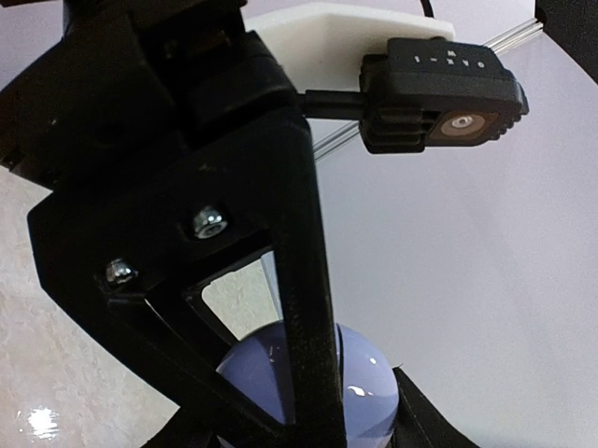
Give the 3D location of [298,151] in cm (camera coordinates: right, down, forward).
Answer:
(0.0, -1.2, 5.3)

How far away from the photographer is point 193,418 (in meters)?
0.064

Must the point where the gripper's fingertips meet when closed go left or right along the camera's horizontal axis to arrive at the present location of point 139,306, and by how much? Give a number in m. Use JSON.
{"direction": "left", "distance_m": 0.036}

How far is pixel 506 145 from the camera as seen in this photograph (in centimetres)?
56.6

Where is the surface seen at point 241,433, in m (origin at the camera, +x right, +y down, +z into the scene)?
(-0.012, 0.044, 0.056)

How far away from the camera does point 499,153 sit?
0.573 meters

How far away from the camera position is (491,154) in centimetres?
58.3

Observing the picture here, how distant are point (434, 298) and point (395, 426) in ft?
1.915

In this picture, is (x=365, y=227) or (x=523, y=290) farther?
(x=365, y=227)

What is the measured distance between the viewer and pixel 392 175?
688mm

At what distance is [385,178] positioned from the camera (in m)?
0.696

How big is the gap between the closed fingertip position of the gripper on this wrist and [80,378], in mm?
352

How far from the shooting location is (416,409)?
0.065 metres

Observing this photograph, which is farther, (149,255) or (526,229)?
(526,229)

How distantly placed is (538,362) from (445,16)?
27.96 inches

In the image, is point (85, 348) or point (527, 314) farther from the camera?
point (527, 314)

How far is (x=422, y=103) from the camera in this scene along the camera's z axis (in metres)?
0.078

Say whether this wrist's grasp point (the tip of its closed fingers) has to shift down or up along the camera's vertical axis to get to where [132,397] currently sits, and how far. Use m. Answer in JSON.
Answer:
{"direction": "down", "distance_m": 0.174}

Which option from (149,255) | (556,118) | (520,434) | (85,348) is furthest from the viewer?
(556,118)

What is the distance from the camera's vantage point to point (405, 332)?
601 millimetres

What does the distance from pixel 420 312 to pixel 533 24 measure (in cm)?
76.5

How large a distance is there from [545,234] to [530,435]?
15.96 inches

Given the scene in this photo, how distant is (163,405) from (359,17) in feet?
1.543

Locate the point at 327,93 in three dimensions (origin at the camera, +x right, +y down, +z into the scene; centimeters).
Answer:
(0.8, -3.8, 8.8)

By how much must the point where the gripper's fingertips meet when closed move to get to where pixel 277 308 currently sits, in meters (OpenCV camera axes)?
(-0.054, 0.149, 0.638)

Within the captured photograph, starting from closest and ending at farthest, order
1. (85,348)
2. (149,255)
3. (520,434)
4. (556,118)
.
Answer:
(149,255) < (85,348) < (520,434) < (556,118)

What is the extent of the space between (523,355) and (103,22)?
2.274ft
